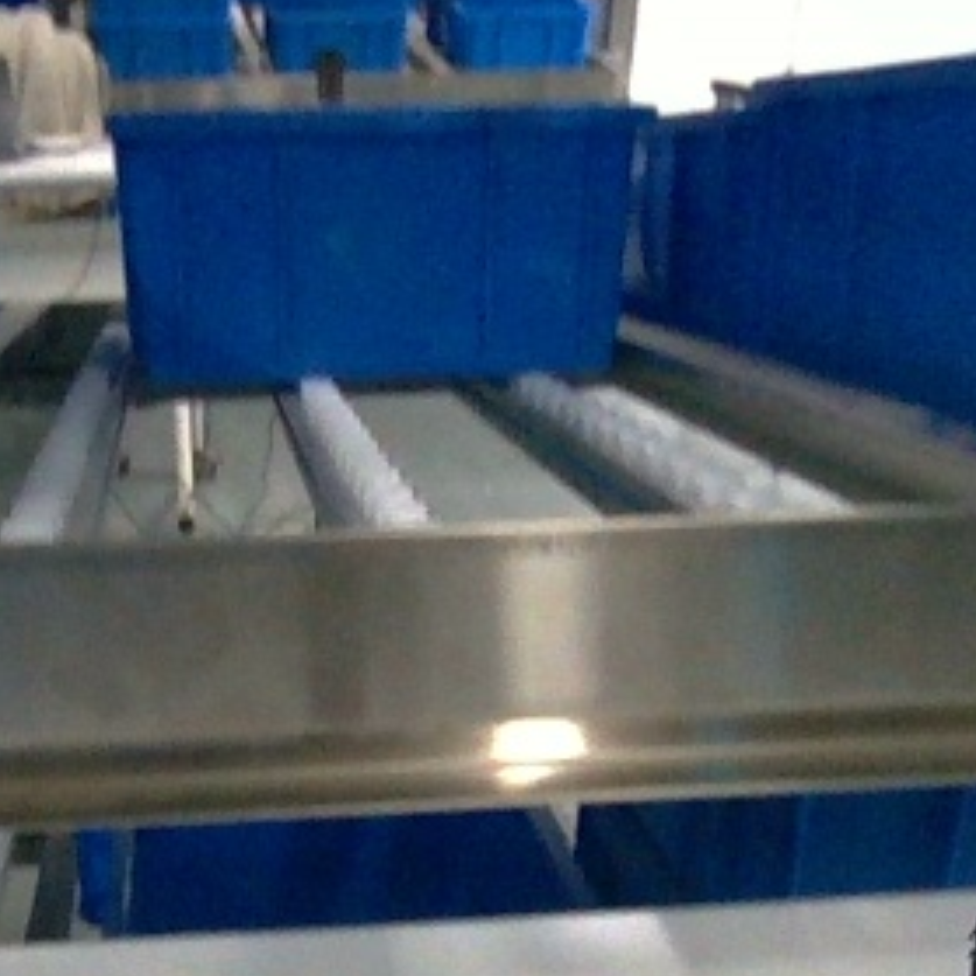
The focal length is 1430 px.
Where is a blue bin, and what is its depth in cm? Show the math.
Position in the image: (355, 246)
Edges: (126, 252), (619, 241)
Apparent size = √((619 - 126)² + (252 - 241)²) = 493 px
True size ≈ 30.7 cm
Depth = focal length × true size / apparent size = 1430 × 30.7 / 493 = 89.0 cm
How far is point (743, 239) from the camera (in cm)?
89.7
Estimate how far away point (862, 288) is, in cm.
76.6
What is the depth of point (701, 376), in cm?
80.7
